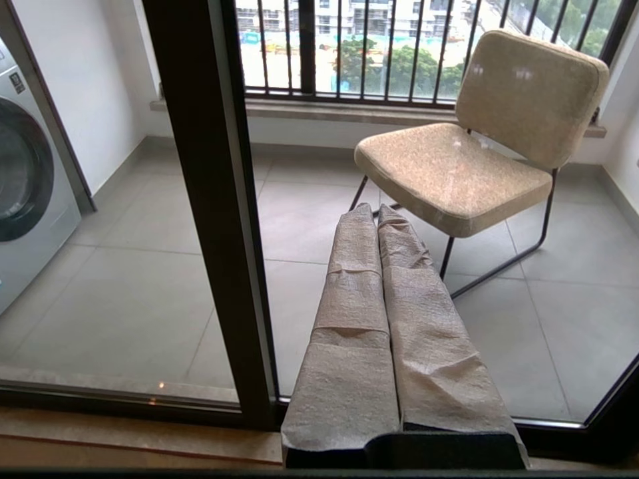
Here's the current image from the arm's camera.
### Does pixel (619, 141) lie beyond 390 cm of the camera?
no

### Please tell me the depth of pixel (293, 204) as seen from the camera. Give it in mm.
1905 mm

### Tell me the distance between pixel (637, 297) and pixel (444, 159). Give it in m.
0.824 m

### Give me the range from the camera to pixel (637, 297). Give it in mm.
1451 mm

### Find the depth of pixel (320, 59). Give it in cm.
201.6 cm

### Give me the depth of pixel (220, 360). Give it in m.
1.322 m

